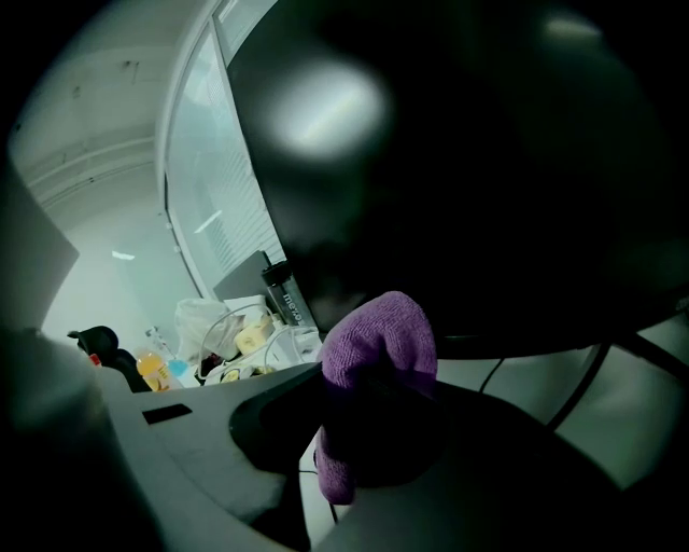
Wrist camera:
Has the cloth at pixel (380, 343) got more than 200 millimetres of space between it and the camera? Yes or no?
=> No.
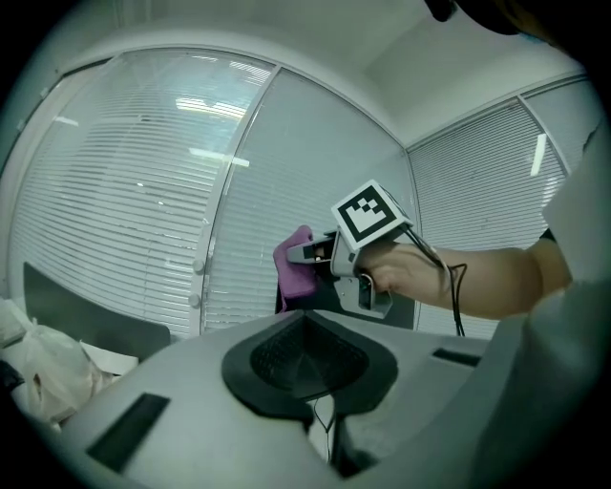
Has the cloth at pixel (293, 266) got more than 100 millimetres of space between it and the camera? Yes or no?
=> Yes.
